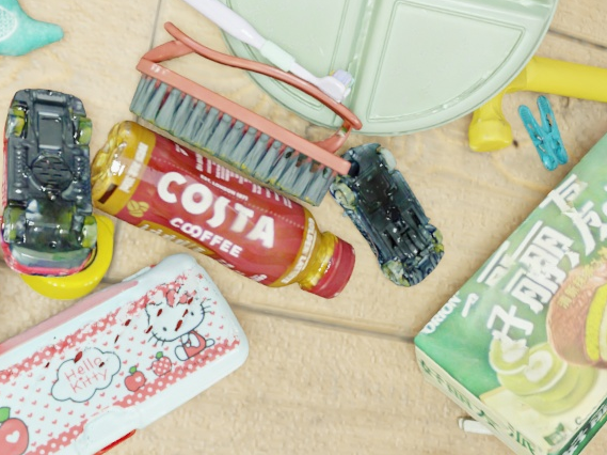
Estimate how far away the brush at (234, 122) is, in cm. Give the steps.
Edges: (139, 59), (352, 167)
Real span across the view ≈ 15.1 cm
Apparent span = √((352 − 139)² + (167 − 59)²) = 239 px
Focal length ≈ 980 px
Distance from the camera = focal length × real span ÷ apparent span = 980 × 15.1 ÷ 239 = 61.9 cm
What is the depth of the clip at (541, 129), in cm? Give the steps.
Edges: (523, 104), (553, 169)
Real span across the view ≈ 5.4 cm
Apparent span = √((553 − 523)² + (169 − 104)²) = 72 px
Distance from the camera = focal length × real span ÷ apparent span = 980 × 5.4 ÷ 72 = 73.5 cm
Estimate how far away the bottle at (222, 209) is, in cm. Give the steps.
Edges: (96, 156), (349, 280)
Real span across the view ≈ 17.7 cm
Apparent span = √((349 − 96)² + (280 − 156)²) = 282 px
Distance from the camera = focal length × real span ÷ apparent span = 980 × 17.7 ÷ 282 = 61.5 cm
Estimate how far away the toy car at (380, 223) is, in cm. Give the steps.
Edges: (346, 150), (428, 275)
Real span across the view ≈ 10.2 cm
Apparent span = √((428 − 346)² + (275 − 150)²) = 149 px
Distance from the camera = focal length × real span ÷ apparent span = 980 × 10.2 ÷ 149 = 67.1 cm
